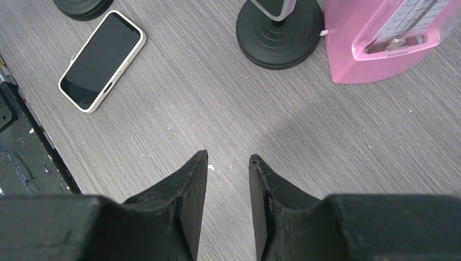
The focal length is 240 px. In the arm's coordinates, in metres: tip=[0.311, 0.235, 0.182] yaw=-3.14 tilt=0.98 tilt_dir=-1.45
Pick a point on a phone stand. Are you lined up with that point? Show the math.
Phone stand: at (277, 43)
Spot straight below the gripper: (250, 155)
Offset right in the picture ~ 0.036 m
Offset up in the picture ~ 0.143 m
Picture right, in the arm's axes = (cos(yaw), sin(yaw)) = (cos(-3.14), sin(-3.14)) = (-1.000, -0.002)
Picture up, in the arm's axes = (-sin(yaw), cos(yaw)) = (0.002, -1.000)
Move = offset right * picture right + offset up * picture up = 0.036 * (-1.000, -0.002) + 0.143 * (0.002, -1.000) = (-0.036, -0.143) m
New position = tip + move = (0.311, 0.235) + (-0.036, -0.143) = (0.275, 0.092) m
Distance to move = sqrt((-0.036)**2 + (-0.143)**2) = 0.147 m
Lined up (within 0.02 m)? 0.147 >= 0.02, so no
